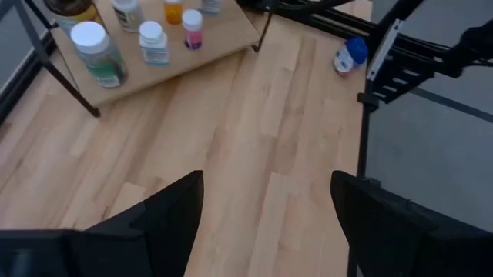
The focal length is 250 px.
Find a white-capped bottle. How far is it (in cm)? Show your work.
Position in the image: (152, 39)
Edge pixels: (151, 20), (155, 65)
Apparent span = sqrt((155 - 151)^2 + (65 - 20)^2) = 45 px
Actual span: about 8.7 cm
Distance from the camera = focal length * actual span / apparent span = 250 * 8.7 / 45 = 48.3 cm
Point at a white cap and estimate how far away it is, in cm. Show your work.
Position in the image: (89, 37)
Edge pixels: (81, 22), (98, 52)
Apparent span = sqrt((98 - 81)^2 + (52 - 22)^2) = 34 px
Actual span: about 5.3 cm
Distance from the camera = focal length * actual span / apparent span = 250 * 5.3 / 34 = 39.0 cm
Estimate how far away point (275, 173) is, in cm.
53.9
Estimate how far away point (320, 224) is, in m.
0.52
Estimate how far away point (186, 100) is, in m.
0.56
